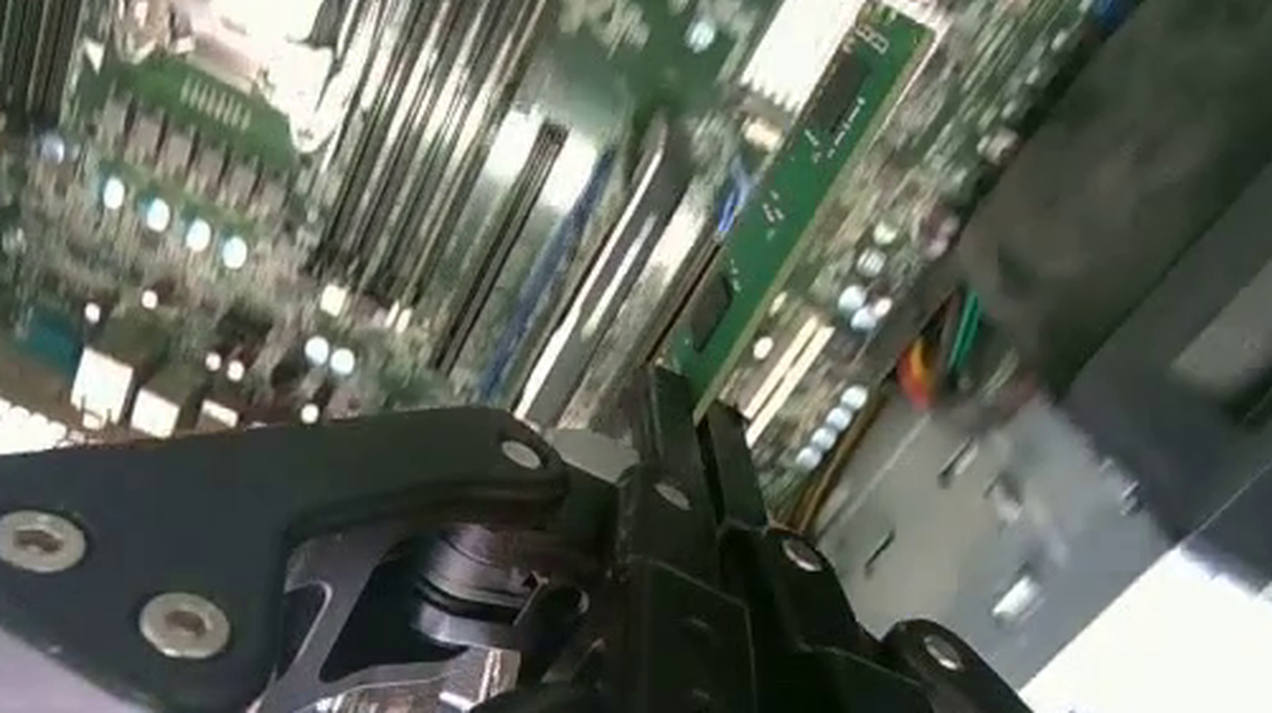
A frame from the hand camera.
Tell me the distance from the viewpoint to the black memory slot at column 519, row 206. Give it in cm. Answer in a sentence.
The scene depth at the black memory slot at column 519, row 206 is 31.9 centimetres.
